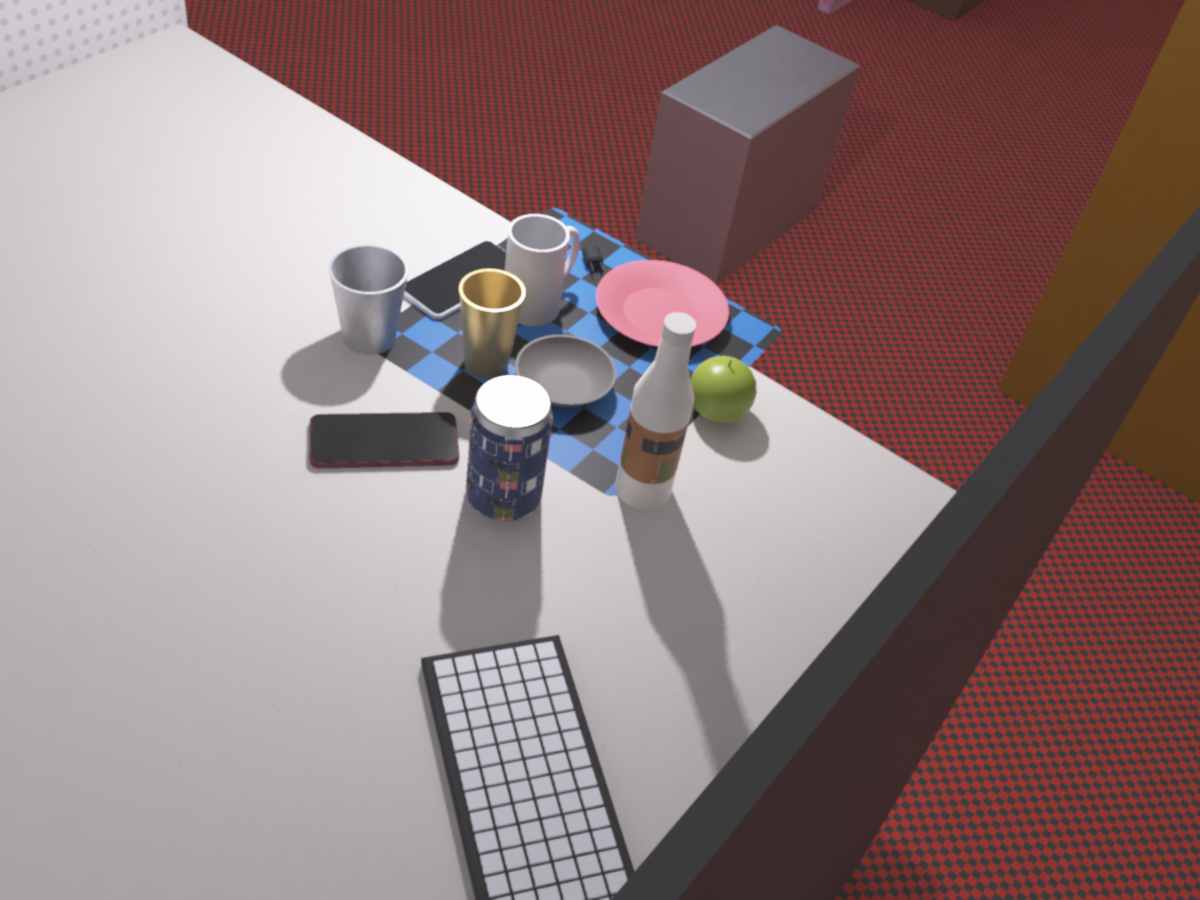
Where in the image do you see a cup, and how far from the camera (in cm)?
[368, 310], 137.7 cm

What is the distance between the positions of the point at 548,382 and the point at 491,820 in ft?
1.786

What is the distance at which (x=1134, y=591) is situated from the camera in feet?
7.831

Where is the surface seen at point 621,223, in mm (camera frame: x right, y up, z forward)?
(50, 530, 2983)

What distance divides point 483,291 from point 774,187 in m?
1.564

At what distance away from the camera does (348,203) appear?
162.5cm

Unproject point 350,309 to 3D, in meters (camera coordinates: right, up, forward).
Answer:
(-0.270, 0.152, 1.381)

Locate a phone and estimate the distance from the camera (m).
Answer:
(383, 440), 1.338 m

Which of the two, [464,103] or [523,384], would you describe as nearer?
[523,384]

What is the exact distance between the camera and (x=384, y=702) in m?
1.132

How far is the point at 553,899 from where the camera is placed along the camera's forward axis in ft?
3.309

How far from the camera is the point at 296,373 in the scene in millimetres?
1402

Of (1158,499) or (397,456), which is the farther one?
(1158,499)

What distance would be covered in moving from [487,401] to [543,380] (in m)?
0.230

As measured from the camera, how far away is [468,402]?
1.404 m

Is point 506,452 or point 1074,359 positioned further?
point 506,452

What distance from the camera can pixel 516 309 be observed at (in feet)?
4.476

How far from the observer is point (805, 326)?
2806 millimetres

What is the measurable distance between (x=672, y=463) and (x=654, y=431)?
0.185 ft
